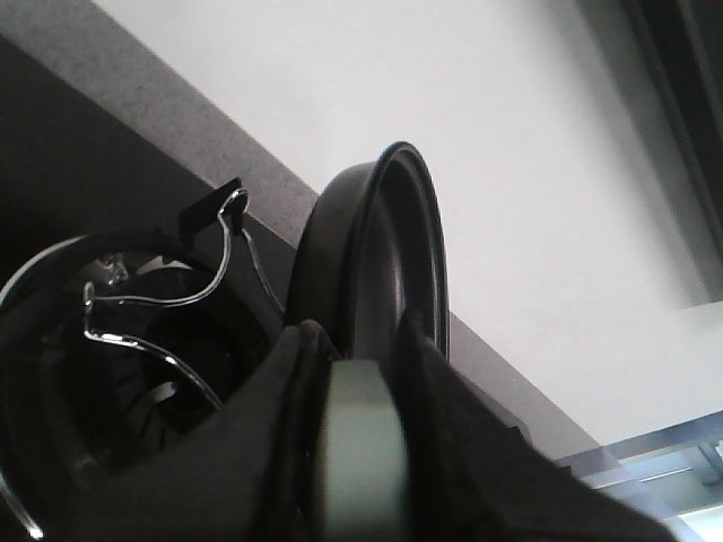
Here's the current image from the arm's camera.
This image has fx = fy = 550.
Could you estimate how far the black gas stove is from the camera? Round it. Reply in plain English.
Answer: It's 26 cm away.
